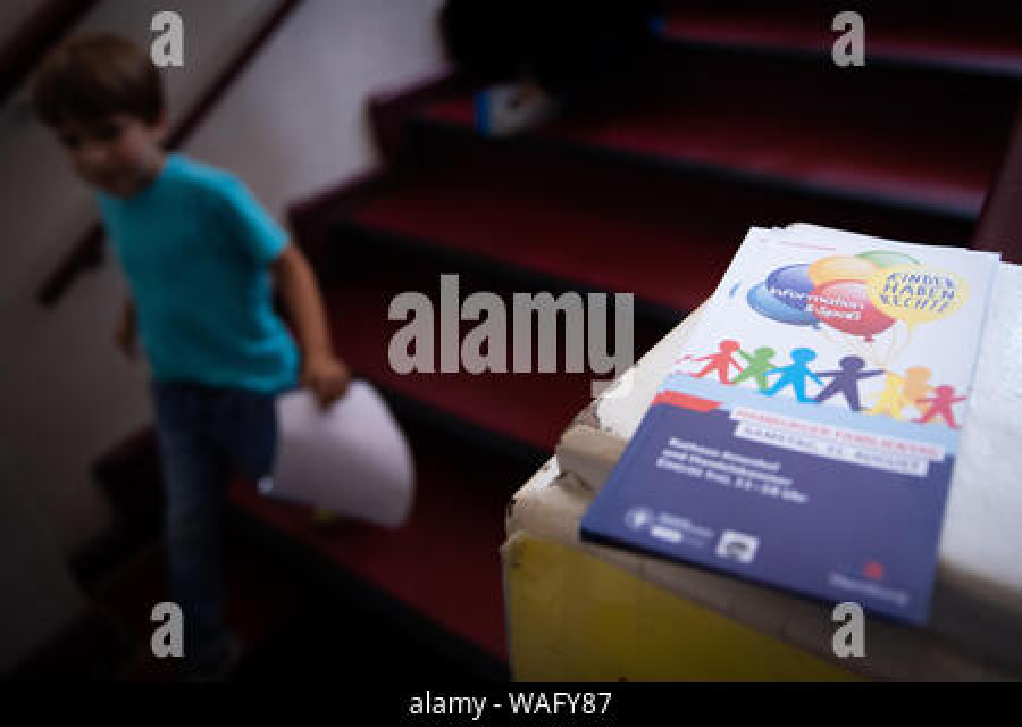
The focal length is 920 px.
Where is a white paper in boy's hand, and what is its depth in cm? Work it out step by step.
Location: (344, 457)
Opposite edges: (278, 421), (412, 496)
Size in pixels = √((412 - 278)² + (496 - 421)²) = 154 px
True size ≈ 23.2 cm
Depth = focal length · true size / size in pixels = 920 · 23.2 / 154 = 138.6 cm
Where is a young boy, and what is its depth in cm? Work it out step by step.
Location: (191, 307)
Opposite edges: (123, 39), (232, 657)
Size in pixels = √((232 - 123)² + (657 - 39)²) = 628 px
True size ≈ 94.0 cm
Depth = focal length · true size / size in pixels = 920 · 94.0 / 628 = 137.7 cm
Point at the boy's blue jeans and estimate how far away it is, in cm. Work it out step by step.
Location: (203, 494)
Opposite edges: (191, 664), (214, 389)
Size in pixels = √((214 - 191)² + (664 - 389)²) = 276 px
True size ≈ 43.6 cm
Depth = focal length · true size / size in pixels = 920 · 43.6 / 276 = 145.3 cm
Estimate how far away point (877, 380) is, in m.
0.64
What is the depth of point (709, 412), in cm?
63.5
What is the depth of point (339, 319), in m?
1.83
